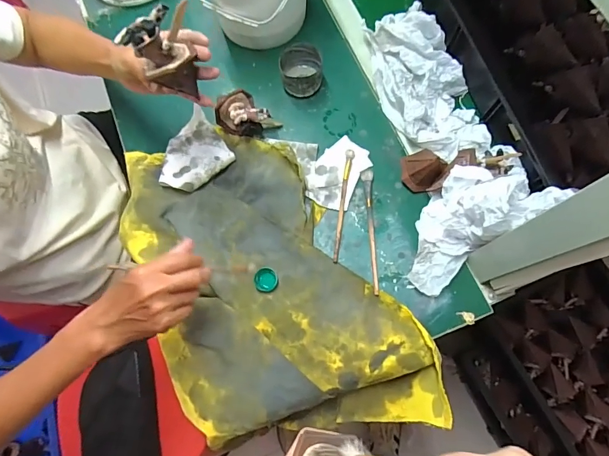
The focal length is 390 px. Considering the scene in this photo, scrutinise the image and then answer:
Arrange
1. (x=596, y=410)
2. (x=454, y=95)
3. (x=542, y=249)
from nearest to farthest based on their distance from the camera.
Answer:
(x=542, y=249)
(x=454, y=95)
(x=596, y=410)

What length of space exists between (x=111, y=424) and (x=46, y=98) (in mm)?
1264

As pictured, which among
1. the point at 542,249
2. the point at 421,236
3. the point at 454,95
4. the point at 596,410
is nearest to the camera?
the point at 542,249

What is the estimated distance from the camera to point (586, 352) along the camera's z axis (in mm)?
855

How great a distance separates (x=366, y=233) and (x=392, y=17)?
343 millimetres

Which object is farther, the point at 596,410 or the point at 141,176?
the point at 596,410

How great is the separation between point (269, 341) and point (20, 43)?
0.53 metres

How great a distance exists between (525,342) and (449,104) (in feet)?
1.95

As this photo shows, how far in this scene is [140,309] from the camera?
0.38m

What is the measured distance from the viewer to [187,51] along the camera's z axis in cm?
42.6

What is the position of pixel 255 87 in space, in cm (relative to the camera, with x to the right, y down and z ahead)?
(-7.7, -22.1, 61.4)

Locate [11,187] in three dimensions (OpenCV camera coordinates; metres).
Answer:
(-0.359, -0.049, 0.477)

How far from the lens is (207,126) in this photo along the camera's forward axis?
0.58 metres

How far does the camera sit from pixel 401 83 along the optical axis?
55.9 cm

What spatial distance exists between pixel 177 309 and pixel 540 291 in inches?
32.96

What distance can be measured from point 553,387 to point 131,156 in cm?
94.5

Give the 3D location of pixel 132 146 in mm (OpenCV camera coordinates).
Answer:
(-265, -126, 600)

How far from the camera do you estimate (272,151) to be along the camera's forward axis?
0.58 meters

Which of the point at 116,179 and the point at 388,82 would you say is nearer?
the point at 388,82

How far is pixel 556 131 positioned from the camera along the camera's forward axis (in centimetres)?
54.4

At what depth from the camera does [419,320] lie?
0.51 m

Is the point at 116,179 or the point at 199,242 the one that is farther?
the point at 116,179

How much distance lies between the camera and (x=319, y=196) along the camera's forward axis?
564 millimetres
